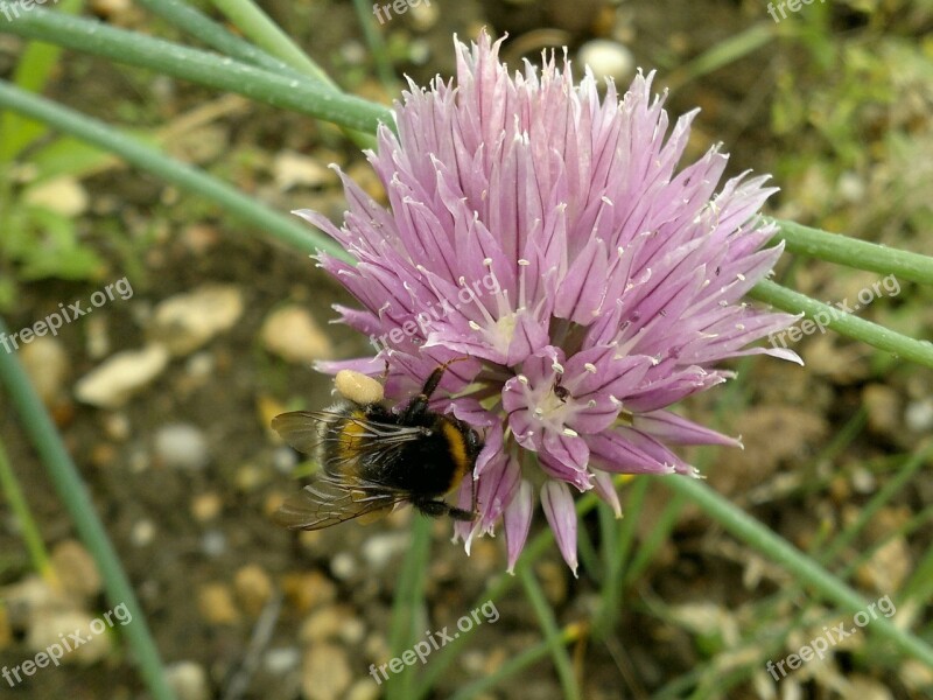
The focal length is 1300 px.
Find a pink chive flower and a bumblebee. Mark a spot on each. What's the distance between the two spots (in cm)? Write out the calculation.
Pink chive flower: at (553, 281), depth ≈ 9.1 cm
Bumblebee: at (377, 459), depth ≈ 9.8 cm
Gap across the image ≈ 1.8 cm
Depth gap = 9.8 - 9.1 = 0.7 cm
Total distance = sqrt(gap across the image^2 + depth gap^2) = sqrt(1.8^2 + 0.7^2) = 1.9 cm
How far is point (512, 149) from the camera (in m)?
0.090
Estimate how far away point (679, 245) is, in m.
0.092
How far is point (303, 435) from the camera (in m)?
0.100
